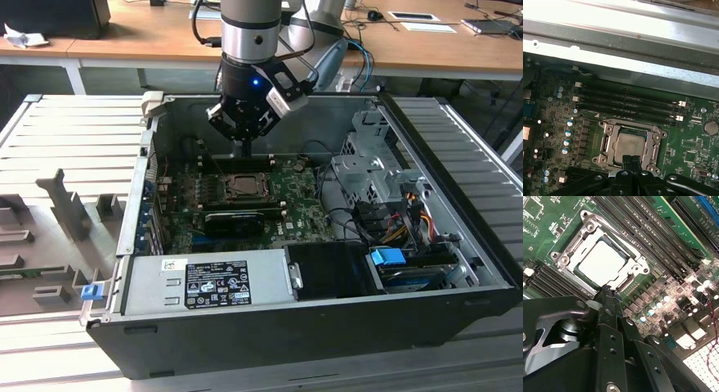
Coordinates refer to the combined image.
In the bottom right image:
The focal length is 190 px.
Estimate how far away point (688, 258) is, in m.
0.21
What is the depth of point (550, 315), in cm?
9.0
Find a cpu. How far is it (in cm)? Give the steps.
Position in the image: (601, 259)
Opposite edges: (590, 280), (615, 250)
Apparent size = √((615 - 590)² + (280 - 250)²) = 39 px
Actual size ≈ 4.4 cm
Distance from the camera = focal length · actual size / apparent size = 190 · 4.4 / 39 = 21.4 cm
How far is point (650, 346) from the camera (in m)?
0.10
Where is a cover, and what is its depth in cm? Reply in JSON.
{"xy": [627, 248], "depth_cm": 21.3}
